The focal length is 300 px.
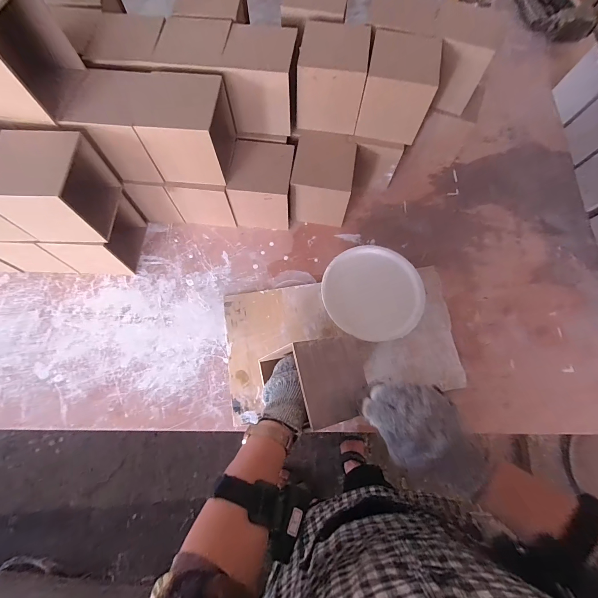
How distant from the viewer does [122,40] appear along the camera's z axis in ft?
1.577

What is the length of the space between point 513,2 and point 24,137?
1.293 meters

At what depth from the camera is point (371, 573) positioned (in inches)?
9.47

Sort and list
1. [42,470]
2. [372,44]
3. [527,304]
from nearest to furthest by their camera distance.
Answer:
[372,44] → [527,304] → [42,470]

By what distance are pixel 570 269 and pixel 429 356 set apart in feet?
1.160

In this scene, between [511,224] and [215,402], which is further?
[511,224]

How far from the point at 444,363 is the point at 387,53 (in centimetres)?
52.7

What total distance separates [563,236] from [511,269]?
0.143 metres

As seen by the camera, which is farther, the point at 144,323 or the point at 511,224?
the point at 511,224

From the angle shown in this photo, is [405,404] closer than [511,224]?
Yes

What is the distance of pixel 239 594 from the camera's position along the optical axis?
241 millimetres

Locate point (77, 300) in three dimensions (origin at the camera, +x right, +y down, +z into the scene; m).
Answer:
(-0.414, 0.003, 0.558)

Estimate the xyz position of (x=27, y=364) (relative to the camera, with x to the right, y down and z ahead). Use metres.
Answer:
(-0.473, 0.114, 0.521)

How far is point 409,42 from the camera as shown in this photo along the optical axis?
0.490m

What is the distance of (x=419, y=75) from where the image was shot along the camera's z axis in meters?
0.464

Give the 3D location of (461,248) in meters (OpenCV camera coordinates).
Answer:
(0.329, -0.102, 0.606)

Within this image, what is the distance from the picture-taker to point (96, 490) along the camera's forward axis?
1083mm

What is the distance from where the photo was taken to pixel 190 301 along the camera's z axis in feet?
1.843

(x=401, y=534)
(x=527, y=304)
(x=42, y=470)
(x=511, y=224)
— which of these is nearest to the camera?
(x=401, y=534)

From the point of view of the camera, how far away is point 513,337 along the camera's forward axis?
0.542 metres

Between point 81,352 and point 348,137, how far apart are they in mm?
615

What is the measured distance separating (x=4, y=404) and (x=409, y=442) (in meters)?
0.631

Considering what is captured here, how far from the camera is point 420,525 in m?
0.343
